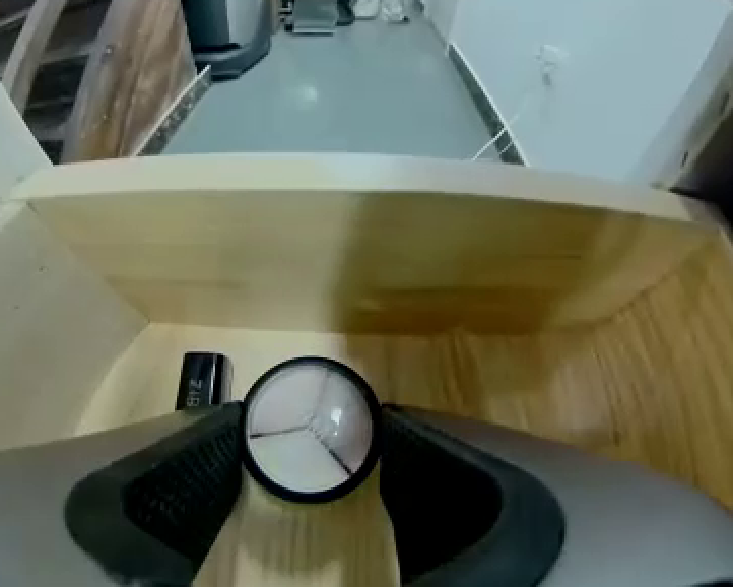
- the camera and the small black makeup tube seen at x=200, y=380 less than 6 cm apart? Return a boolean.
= false
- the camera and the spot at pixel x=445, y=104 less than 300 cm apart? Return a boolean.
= true
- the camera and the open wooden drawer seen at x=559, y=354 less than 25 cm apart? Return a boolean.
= true
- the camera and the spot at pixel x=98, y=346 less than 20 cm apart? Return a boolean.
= true
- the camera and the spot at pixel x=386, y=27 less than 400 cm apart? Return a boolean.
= true
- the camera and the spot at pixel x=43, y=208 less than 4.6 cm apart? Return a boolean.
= false
